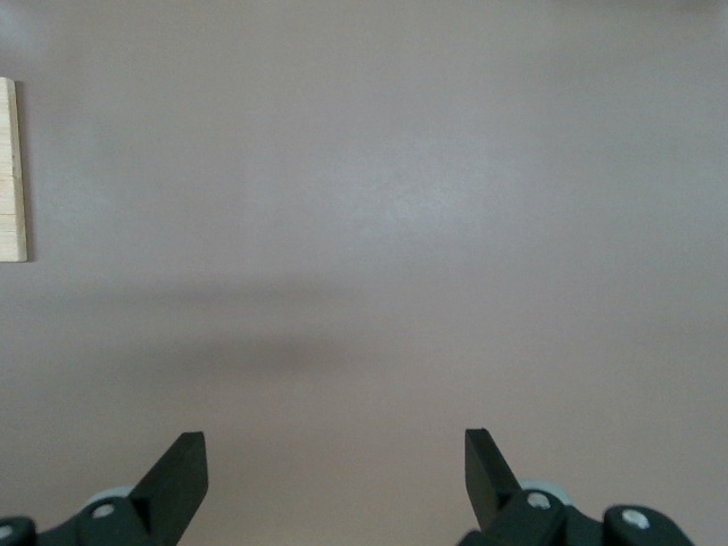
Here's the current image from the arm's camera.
Prompt: What's the front-to-back distance from the surface at (180, 461) to the surface at (659, 84), relative to the camera?
Response: 490 mm.

Prompt: Can you estimate how far the surface at (659, 84) is from the surface at (660, 403)?
Response: 473 mm.

Prompt: depth from camera for the surface at (509, 454)
Response: 668 mm.

Prompt: Let me check the distance from the surface at (633, 63) to the surface at (180, 461).
Response: 740 mm.

Prompt: depth from camera for the surface at (633, 63)
Response: 616 mm.

Prompt: How far from the camera would you say the surface at (660, 403) is?
Response: 672 mm.

Prompt: Looking at this photo, what's the depth of the surface at (50, 233)?
Response: 599 mm.

